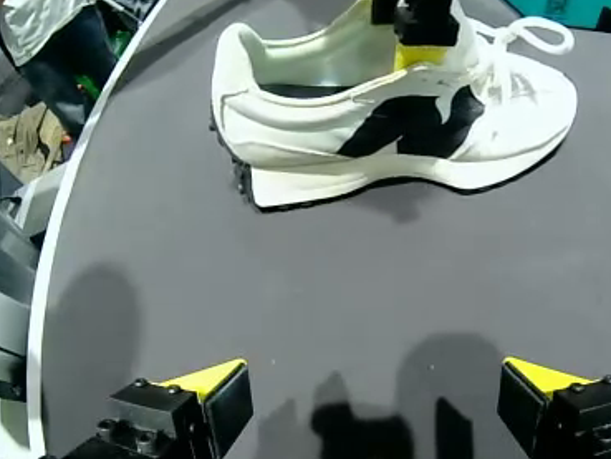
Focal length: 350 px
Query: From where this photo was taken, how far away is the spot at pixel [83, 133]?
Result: Around 43.0 cm.
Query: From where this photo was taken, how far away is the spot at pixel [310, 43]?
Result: Around 24.3 cm.
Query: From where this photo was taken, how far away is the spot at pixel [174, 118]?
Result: Around 37.0 cm.
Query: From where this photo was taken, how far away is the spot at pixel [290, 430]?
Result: Around 19.0 cm.
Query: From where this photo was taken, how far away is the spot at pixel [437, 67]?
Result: Around 17.6 cm.
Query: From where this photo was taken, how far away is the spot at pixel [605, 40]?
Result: Around 31.6 cm.
